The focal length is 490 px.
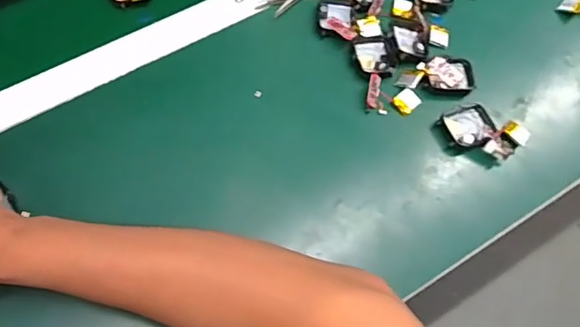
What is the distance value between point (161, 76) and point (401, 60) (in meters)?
0.225

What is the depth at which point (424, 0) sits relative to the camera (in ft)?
1.741

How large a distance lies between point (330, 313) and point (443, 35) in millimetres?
325

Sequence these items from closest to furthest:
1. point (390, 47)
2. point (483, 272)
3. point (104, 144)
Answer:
point (104, 144), point (390, 47), point (483, 272)

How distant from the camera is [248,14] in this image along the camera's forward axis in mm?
501

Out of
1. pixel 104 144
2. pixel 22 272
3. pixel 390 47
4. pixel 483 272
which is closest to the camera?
pixel 22 272

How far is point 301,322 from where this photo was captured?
30.3 cm

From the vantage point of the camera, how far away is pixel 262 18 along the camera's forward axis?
493 millimetres

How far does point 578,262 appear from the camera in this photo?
1.245 metres

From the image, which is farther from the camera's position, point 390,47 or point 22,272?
point 390,47

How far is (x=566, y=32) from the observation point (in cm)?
56.8

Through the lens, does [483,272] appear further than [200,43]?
Yes

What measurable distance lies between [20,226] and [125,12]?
26.4 centimetres

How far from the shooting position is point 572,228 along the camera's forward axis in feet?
4.192

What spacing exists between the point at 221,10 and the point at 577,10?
35.5 cm

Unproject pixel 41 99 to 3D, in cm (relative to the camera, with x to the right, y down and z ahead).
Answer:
(-22.9, -5.9, 41.5)

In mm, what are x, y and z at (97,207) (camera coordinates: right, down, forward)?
(-178, 40, 424)

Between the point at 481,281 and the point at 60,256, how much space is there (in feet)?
3.414

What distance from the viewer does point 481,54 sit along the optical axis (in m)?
0.542

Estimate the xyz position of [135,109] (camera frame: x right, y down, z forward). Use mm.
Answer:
(-146, -51, 439)

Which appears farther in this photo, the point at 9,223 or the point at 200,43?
the point at 200,43

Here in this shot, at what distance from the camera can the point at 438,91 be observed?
491 millimetres

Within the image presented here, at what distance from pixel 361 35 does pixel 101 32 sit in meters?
0.253
